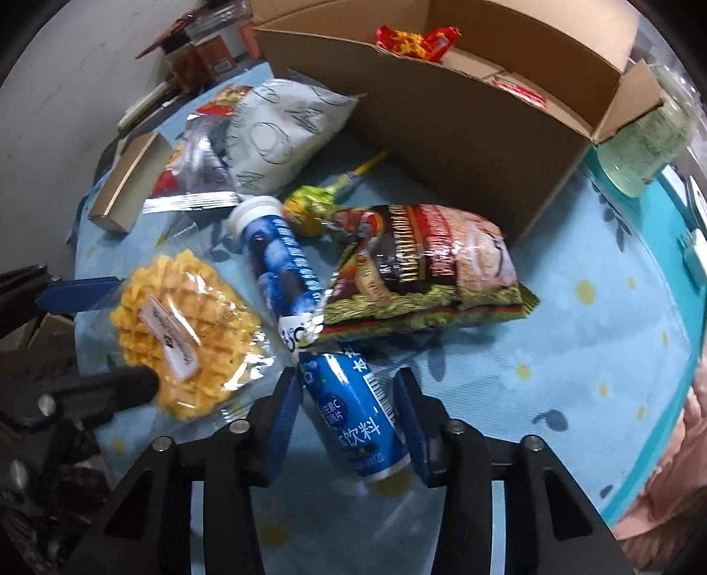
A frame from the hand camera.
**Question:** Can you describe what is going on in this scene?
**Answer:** A dark gripper is reaching over a table covered with a light blue flowered cloth. Packaged snacks, a wrapped waffle, a lollipop and a blue tube lie in front of a cardboard box with its flaps open. More items, including a clear jar, sit around the edges.

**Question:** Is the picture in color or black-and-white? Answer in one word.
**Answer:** Color

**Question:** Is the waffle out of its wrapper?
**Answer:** No, the waffle is still sealed in clear plastic.

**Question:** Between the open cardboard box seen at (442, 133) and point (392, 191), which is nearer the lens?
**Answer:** The open cardboard box seen at (442, 133).

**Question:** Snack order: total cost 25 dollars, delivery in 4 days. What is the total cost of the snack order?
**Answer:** 25 dollars

